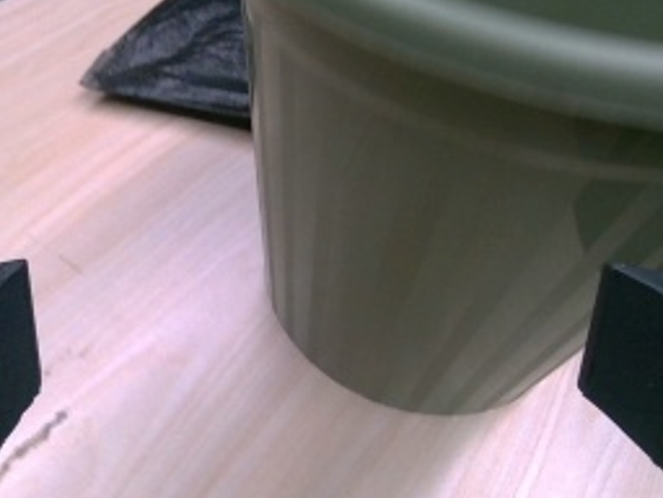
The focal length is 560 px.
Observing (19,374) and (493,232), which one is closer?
(19,374)

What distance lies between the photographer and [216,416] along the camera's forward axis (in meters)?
0.25

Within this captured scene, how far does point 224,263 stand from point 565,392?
7.20 inches

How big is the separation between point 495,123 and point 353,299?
0.10 meters

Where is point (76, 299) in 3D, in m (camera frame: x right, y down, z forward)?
(-0.134, 0.027, 0.281)

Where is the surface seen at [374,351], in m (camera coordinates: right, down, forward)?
(0.016, 0.041, 0.231)

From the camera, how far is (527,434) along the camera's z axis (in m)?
0.27

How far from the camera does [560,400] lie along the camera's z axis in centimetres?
28.3

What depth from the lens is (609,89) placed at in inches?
4.48

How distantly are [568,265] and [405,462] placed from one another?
0.428ft

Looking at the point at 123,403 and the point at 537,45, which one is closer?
the point at 537,45

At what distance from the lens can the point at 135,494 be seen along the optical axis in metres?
0.23

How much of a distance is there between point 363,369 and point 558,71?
6.37 inches

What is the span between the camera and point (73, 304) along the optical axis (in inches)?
10.96

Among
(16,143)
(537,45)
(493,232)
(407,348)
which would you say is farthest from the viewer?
(16,143)

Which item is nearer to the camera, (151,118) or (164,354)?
(164,354)

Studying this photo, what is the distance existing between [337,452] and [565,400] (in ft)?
0.37

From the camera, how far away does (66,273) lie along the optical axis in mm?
290

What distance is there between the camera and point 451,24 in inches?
4.38

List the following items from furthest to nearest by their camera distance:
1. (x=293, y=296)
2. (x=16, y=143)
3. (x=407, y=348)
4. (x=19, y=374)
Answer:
(x=16, y=143) → (x=293, y=296) → (x=407, y=348) → (x=19, y=374)

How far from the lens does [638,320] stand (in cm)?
8.2

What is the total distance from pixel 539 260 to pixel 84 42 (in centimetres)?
40.6

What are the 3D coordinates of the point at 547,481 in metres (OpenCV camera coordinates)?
(0.092, 0.101, 0.258)
